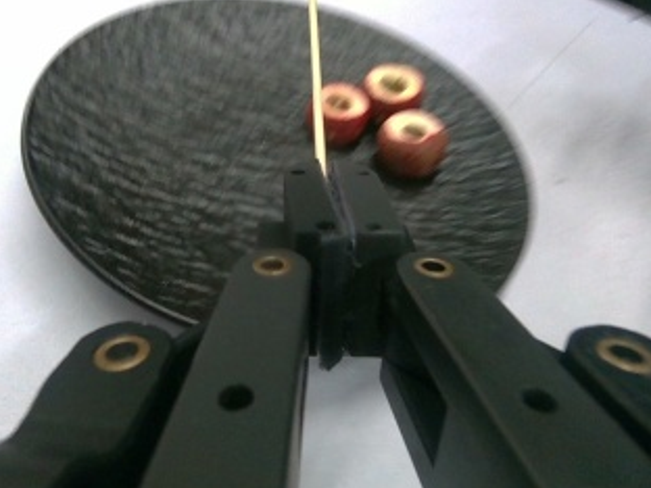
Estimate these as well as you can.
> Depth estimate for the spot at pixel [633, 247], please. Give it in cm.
The spot at pixel [633, 247] sits 23.2 centimetres from the camera.
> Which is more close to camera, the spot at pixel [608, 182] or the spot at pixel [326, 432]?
In the depth comparison of the spot at pixel [608, 182] and the spot at pixel [326, 432], the closer one is the spot at pixel [326, 432].
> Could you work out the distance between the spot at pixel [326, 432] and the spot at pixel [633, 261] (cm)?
Going straight from the spot at pixel [326, 432] to the spot at pixel [633, 261] covers 17.7 centimetres.
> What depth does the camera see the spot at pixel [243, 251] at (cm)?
The spot at pixel [243, 251] appears at a camera distance of 15.9 centimetres.
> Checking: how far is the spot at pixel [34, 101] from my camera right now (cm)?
The spot at pixel [34, 101] has a depth from the camera of 16.3 centimetres.
